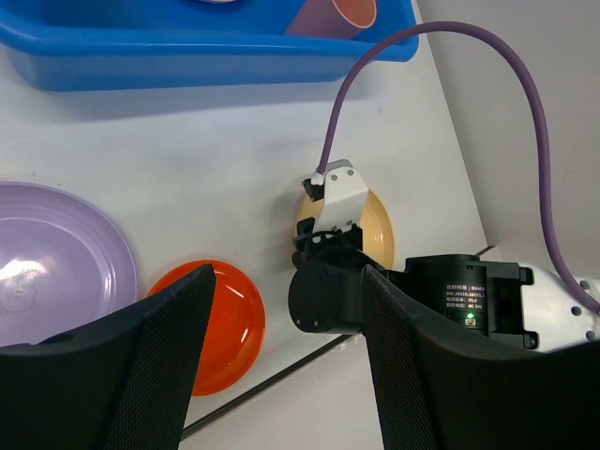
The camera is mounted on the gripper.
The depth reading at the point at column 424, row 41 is 80.2 centimeters.
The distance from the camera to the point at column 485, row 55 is 75.1 centimeters.
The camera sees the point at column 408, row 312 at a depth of 9.5 centimeters.
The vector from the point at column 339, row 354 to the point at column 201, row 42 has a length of 43.4 centimeters.
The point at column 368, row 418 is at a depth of 55.0 centimeters.
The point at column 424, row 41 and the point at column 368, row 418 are 75.9 centimeters apart.
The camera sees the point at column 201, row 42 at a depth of 32.3 centimeters.
